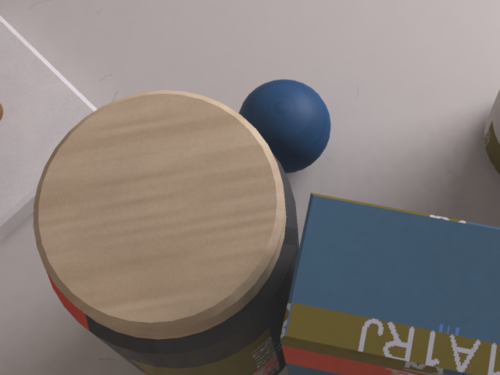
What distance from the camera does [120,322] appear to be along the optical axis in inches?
9.48

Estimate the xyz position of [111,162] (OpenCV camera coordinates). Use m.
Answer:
(-0.038, -0.007, 0.255)

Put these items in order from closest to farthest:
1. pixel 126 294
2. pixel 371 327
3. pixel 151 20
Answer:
pixel 371 327
pixel 126 294
pixel 151 20

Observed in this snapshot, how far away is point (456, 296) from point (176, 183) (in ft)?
0.273

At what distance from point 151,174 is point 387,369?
83 millimetres

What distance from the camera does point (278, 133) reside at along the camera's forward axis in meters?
0.374

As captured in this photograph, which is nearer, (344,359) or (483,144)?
(344,359)

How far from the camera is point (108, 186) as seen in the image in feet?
0.829

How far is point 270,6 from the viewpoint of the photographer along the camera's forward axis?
435mm

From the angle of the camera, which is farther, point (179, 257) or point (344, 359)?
point (179, 257)

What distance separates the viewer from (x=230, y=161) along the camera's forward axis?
25.2 cm

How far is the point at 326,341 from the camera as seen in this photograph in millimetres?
207

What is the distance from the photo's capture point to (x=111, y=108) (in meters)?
0.260

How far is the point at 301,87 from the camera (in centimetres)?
38.2

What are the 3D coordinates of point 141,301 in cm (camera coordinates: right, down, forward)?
(-2.8, 3.0, 24.1)

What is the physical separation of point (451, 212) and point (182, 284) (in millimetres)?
186

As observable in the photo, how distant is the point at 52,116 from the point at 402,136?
0.506ft

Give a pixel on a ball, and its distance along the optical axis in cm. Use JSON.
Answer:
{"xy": [289, 121], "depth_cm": 37.3}
